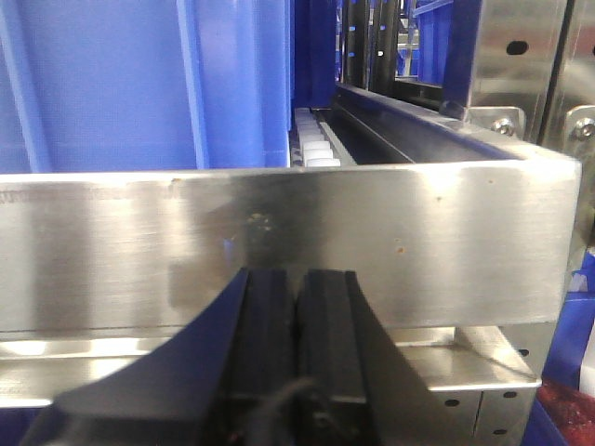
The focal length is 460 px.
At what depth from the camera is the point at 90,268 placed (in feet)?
0.581

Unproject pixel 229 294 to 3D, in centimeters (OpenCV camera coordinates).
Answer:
(-1.3, 2.0, 10.2)

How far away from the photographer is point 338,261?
178mm

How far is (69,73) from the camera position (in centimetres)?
16.6

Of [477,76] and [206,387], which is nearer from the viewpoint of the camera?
[206,387]

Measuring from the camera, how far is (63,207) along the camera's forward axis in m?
0.169

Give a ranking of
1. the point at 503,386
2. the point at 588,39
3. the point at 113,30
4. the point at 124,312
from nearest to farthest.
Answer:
1. the point at 113,30
2. the point at 124,312
3. the point at 503,386
4. the point at 588,39

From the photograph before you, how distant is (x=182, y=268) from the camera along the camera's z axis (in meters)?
0.177

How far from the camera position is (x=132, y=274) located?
0.178m

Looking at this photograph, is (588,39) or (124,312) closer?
(124,312)

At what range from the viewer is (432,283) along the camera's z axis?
18.3 centimetres

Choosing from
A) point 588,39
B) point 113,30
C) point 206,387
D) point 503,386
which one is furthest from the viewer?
point 588,39

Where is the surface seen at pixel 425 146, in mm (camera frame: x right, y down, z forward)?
(81, -33, 268)

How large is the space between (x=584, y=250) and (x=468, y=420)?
159 mm

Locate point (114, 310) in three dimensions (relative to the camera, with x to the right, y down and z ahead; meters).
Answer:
(-0.068, 0.043, 0.183)

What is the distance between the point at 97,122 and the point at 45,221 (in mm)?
42

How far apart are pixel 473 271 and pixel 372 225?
0.149ft

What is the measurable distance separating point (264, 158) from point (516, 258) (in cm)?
10.7

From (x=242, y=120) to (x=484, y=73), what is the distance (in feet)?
0.551

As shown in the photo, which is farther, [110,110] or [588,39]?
[588,39]

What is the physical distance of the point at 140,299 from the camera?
0.181 meters

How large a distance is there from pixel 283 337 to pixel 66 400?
39mm

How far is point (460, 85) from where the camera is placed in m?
0.280
